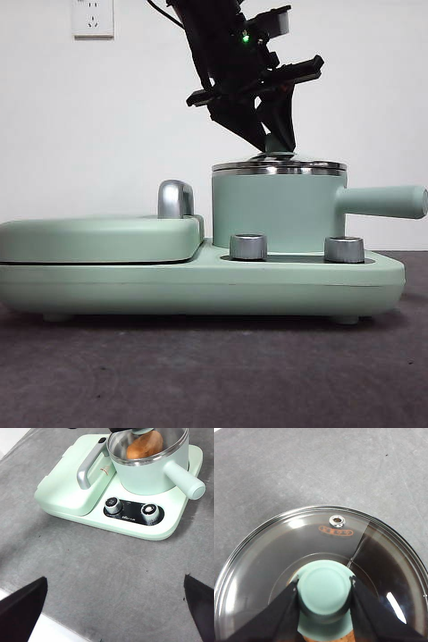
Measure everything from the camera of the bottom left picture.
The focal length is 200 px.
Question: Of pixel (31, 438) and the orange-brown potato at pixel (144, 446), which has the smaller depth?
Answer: the orange-brown potato at pixel (144, 446)

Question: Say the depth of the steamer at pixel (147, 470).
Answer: roughly 36.4 cm

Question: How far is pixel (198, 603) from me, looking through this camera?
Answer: roughly 10.2 cm

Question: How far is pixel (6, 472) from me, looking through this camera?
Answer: roughly 80.8 cm

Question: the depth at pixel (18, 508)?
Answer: roughly 65.0 cm

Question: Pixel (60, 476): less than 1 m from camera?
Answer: yes

